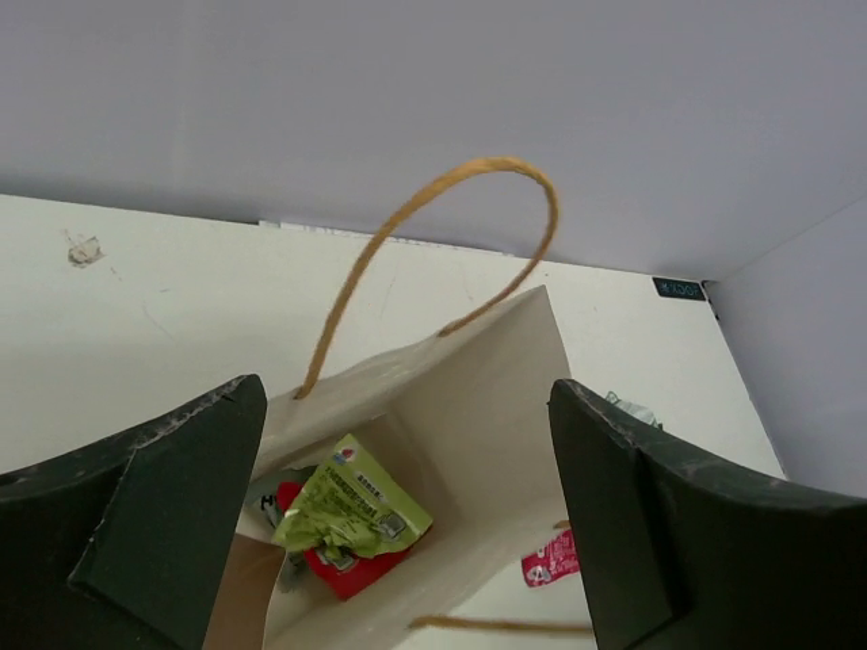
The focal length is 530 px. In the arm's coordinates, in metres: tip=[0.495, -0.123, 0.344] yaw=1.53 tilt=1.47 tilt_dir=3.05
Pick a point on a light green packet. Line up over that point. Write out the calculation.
Light green packet: at (350, 507)
Spot straight below the gripper: (228, 563)
Offset right in the picture: about 0.079 m
Offset up in the picture: about 0.042 m
Picture right, in the arm's axes = (cos(yaw), sin(yaw)) = (cos(1.53), sin(1.53)) = (0.041, 0.999)
Picture up, in the arm's axes = (-sin(yaw), cos(yaw)) = (-0.999, 0.041)
Move = offset right * picture right + offset up * picture up = 0.079 * (0.041, 0.999) + 0.042 * (-0.999, 0.041) = (-0.039, 0.081) m
Goal = tip + move = (0.495, -0.123) + (-0.039, 0.081) = (0.456, -0.042) m
Length of the move = sqrt((-0.039)^2 + 0.081^2) = 0.090 m
Lined up before the move (within 0.02 m)? 0.090 >= 0.02, so no
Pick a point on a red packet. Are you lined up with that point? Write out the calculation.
Red packet: at (552, 562)
Spot straight below the gripper: (228, 563)
Offset right in the picture: about 0.288 m
Offset up in the picture: about 0.020 m
Picture right, in the arm's axes = (cos(yaw), sin(yaw)) = (cos(1.53), sin(1.53)) = (0.041, 0.999)
Picture up, in the arm's axes = (-sin(yaw), cos(yaw)) = (-0.999, 0.041)
Move = offset right * picture right + offset up * picture up = 0.288 * (0.041, 0.999) + 0.020 * (-0.999, 0.041) = (-0.008, 0.289) m
Goal = tip + move = (0.495, -0.123) + (-0.008, 0.289) = (0.487, 0.166) m
Length of the move = sqrt((-0.008)^2 + 0.289^2) = 0.289 m
Lined up (within 0.02 m)? 0.289 >= 0.02, so no
